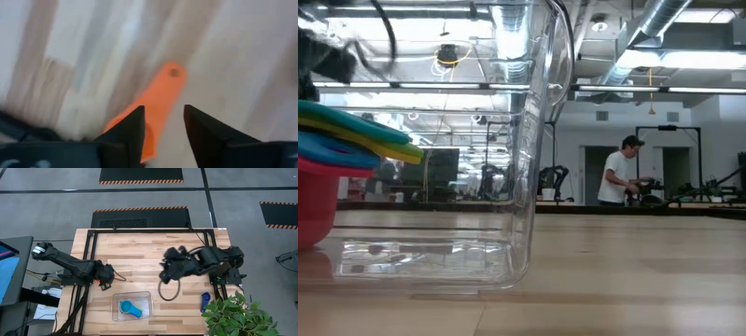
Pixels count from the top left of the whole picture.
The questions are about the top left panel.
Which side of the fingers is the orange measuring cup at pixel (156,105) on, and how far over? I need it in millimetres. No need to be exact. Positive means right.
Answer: -4
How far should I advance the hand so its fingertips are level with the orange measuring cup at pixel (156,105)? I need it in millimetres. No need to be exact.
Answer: 56
